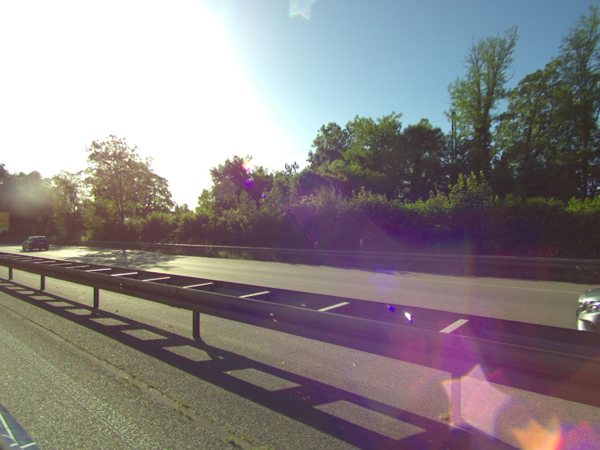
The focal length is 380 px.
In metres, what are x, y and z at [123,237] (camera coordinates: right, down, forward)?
(-20.85, 1.38, 44.26)

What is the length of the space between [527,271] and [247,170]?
40503mm

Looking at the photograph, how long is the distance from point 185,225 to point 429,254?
23.9 m

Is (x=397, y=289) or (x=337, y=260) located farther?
(x=337, y=260)

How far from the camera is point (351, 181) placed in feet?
128

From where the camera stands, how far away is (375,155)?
39.8 m

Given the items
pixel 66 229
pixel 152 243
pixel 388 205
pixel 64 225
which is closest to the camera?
pixel 388 205

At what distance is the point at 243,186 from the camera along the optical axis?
5290 centimetres

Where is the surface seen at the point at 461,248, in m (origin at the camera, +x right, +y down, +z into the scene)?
(7.47, 1.07, 17.46)

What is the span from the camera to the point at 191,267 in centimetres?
1959

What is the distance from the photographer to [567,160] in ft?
97.9

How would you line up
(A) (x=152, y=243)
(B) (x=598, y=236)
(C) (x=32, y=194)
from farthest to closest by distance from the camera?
1. (C) (x=32, y=194)
2. (A) (x=152, y=243)
3. (B) (x=598, y=236)

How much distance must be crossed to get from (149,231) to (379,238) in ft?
91.1

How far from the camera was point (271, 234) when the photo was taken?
84.9 feet

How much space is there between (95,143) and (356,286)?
43.4 meters

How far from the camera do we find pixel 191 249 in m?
28.8

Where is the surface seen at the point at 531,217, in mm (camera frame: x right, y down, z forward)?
(9861, -296, 16186)

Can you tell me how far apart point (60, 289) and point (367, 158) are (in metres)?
32.4

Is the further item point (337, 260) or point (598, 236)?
point (337, 260)

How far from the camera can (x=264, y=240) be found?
85.6ft

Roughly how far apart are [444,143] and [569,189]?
1594 centimetres

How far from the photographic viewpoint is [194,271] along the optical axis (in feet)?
58.6

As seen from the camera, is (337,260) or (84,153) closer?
(337,260)
